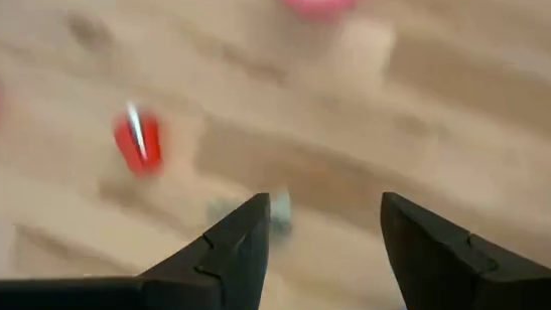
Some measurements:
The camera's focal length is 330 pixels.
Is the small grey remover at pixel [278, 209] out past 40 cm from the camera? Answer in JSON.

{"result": false}

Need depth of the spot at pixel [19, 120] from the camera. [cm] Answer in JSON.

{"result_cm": 26.1}

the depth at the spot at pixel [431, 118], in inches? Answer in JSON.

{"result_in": 8.0}

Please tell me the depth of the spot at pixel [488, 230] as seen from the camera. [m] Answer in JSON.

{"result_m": 0.205}

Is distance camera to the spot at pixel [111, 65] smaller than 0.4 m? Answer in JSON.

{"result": true}

